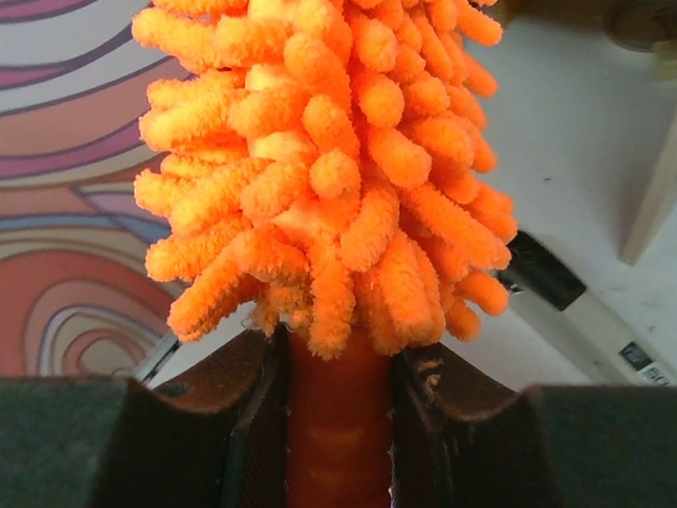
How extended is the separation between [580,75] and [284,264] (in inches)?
19.01

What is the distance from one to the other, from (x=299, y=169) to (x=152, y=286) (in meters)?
0.425

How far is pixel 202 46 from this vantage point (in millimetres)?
87

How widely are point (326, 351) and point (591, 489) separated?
0.185 ft

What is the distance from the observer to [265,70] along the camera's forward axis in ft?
0.270

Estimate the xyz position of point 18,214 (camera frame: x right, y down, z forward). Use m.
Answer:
(-0.225, -0.028, 0.347)

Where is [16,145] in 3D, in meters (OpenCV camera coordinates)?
(-0.213, -0.072, 0.327)

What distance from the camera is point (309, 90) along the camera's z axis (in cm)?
7.9

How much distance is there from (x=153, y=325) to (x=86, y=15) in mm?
281

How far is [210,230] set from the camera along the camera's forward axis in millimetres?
91

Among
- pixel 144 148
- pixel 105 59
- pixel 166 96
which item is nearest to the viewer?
pixel 166 96

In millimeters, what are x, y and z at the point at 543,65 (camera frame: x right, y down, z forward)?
(204, -188, 482)

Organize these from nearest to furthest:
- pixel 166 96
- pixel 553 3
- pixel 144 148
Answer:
pixel 166 96, pixel 144 148, pixel 553 3

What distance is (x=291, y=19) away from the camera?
78 mm

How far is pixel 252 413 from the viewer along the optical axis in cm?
6.6

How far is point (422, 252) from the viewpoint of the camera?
9.1 centimetres

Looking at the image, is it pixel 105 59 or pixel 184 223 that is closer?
pixel 184 223

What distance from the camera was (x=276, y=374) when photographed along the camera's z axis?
9.0cm

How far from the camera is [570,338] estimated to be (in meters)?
0.324

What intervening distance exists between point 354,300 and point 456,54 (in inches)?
2.27

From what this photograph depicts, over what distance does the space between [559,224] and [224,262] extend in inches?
14.33

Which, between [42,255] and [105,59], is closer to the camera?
[105,59]

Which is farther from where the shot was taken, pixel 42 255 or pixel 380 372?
pixel 42 255
